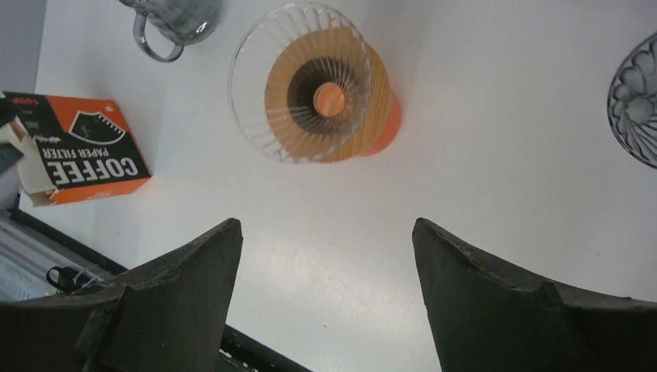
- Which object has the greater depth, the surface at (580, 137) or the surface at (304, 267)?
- the surface at (304, 267)
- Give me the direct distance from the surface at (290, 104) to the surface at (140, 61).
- 352 mm
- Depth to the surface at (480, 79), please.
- 345 mm
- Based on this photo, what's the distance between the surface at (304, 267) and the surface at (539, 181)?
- 284 mm
